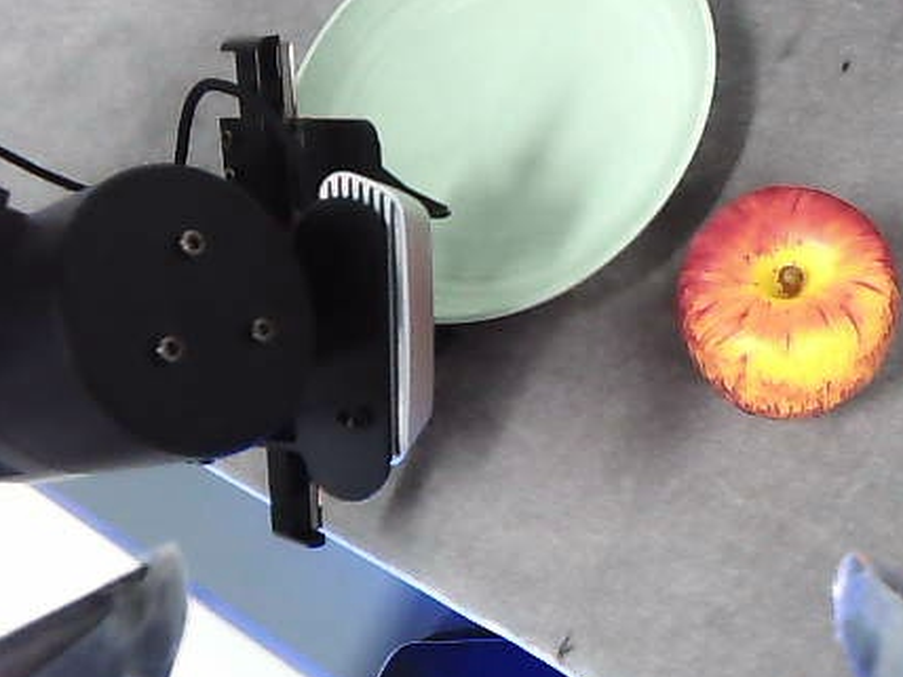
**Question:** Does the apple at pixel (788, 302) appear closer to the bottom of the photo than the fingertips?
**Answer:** no

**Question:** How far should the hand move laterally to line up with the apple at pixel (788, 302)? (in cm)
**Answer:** right 8.2 centimetres

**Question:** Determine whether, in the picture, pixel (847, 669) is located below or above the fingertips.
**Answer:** below

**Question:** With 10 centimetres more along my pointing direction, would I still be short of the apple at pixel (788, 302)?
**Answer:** yes

